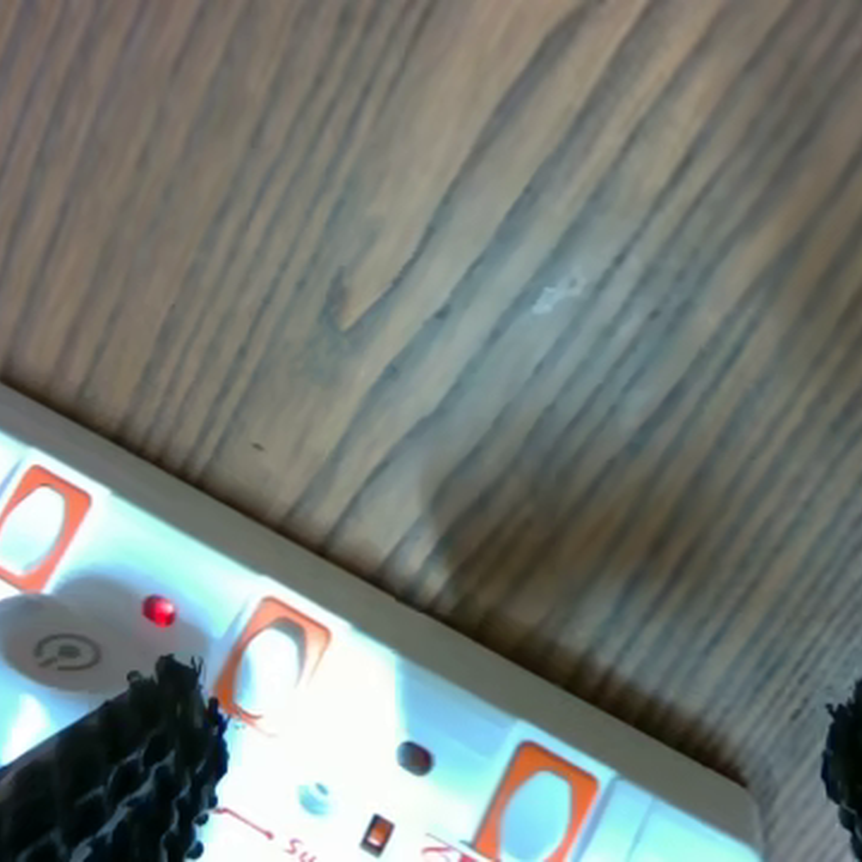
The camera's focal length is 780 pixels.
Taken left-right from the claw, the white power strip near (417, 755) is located 21 millimeters left.
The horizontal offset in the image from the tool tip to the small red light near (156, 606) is 71 millimeters left.
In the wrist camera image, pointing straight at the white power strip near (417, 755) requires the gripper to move down.
